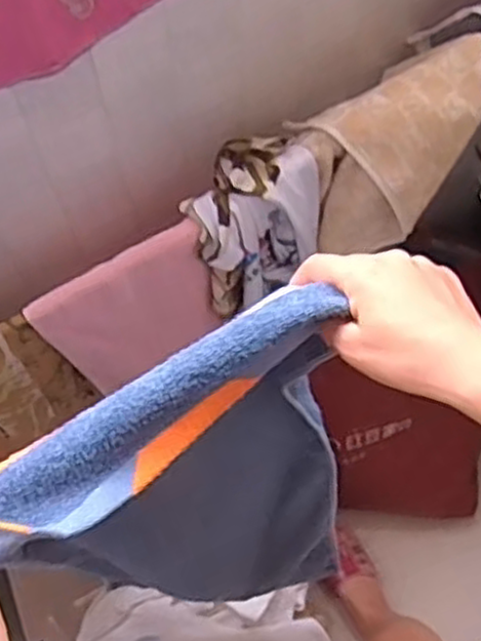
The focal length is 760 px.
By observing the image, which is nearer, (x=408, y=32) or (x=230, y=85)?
(x=230, y=85)

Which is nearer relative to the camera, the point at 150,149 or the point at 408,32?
the point at 150,149

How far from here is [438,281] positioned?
1.471ft

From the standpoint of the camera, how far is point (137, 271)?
76.6 cm

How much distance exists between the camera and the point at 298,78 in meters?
0.842

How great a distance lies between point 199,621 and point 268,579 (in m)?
0.142

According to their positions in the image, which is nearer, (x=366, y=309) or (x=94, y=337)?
(x=366, y=309)

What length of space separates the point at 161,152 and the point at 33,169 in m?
0.149

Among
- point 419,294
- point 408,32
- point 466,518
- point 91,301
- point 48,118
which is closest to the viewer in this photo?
point 419,294

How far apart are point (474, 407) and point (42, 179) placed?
504mm

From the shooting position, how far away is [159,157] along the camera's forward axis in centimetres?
82.3

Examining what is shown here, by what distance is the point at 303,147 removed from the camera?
2.511 feet

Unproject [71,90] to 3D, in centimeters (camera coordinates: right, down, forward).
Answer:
(-15.0, -20.2, 66.8)

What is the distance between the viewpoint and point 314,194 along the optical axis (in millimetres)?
794

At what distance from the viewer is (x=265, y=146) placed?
774 millimetres

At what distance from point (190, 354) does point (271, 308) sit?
0.181ft

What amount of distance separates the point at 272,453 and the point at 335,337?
0.294 m

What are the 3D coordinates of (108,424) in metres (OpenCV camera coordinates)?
(-0.073, 0.057, 0.411)

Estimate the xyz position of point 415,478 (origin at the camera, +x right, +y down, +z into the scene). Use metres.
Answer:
(0.304, 0.276, 1.325)

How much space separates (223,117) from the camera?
0.833 meters

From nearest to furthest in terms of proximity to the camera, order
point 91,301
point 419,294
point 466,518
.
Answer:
point 419,294
point 91,301
point 466,518

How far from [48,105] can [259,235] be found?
0.252 m

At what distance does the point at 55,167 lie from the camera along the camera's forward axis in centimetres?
74.5
